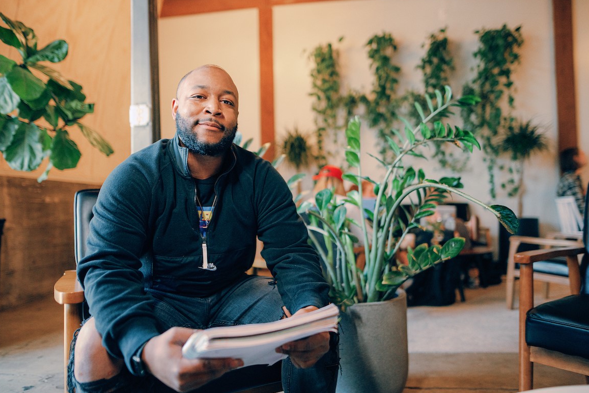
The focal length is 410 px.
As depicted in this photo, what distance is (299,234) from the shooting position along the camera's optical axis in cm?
128

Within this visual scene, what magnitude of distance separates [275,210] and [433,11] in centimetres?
512

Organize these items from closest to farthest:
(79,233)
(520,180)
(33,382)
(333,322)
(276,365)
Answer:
(333,322) → (276,365) → (79,233) → (33,382) → (520,180)

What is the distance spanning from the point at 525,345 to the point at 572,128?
4703mm

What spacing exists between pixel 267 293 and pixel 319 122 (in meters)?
4.45

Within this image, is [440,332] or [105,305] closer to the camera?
[105,305]

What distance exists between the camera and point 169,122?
5612 millimetres

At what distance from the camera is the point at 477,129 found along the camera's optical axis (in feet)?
17.1

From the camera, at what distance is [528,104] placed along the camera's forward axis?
207 inches

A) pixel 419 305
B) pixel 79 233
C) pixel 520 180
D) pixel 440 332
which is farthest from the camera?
pixel 520 180

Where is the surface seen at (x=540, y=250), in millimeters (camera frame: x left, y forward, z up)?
(-1021, 1722, -224)

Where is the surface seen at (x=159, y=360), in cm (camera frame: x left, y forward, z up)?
(27, 81, -32)

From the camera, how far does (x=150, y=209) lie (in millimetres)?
1196

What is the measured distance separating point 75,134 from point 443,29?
4.46 meters

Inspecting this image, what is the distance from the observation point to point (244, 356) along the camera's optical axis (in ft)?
2.61

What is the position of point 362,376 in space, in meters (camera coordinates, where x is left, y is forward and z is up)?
(-0.25, 1.55, -0.67)

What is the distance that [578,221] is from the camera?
371cm

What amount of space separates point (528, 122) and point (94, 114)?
16.1 feet

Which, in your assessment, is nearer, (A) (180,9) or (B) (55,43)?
(B) (55,43)

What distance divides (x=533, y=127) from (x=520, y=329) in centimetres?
443

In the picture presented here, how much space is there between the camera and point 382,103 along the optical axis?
17.5 ft

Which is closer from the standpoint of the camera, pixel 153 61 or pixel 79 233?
pixel 79 233

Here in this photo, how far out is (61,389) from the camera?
1.88m
